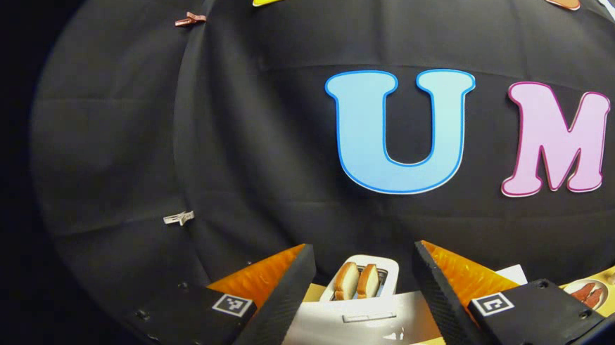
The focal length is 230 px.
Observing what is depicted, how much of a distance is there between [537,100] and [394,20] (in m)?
0.387

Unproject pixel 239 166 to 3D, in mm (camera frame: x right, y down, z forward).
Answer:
(-190, -16, 606)

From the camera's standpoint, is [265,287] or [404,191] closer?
[265,287]

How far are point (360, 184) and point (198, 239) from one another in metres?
0.587

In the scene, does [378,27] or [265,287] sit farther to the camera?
[378,27]

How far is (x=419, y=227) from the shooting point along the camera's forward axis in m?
0.448

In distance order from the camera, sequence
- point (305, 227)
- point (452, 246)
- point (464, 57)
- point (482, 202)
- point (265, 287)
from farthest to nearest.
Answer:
point (305, 227), point (452, 246), point (482, 202), point (464, 57), point (265, 287)

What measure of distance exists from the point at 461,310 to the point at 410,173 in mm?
407

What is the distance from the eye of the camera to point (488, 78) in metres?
0.308

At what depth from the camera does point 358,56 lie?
42.0 cm

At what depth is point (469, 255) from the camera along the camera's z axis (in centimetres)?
40.7

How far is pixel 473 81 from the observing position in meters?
0.326

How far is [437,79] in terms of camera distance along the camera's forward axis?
360mm

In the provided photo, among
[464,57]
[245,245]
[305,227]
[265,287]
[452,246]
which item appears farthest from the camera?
[245,245]

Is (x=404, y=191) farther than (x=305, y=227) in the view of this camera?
No

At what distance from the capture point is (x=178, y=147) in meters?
0.618

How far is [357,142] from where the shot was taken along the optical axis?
1.529 ft

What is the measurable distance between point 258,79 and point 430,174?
0.492 metres

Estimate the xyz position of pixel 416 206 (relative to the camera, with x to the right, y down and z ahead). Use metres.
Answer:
(0.230, 0.090, 0.441)

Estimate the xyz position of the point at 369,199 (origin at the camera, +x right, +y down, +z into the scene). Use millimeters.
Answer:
(135, 69, 485)

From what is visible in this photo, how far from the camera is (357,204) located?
50.0cm

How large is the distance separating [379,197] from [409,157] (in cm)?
12.1

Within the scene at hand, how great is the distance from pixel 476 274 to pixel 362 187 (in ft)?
1.321
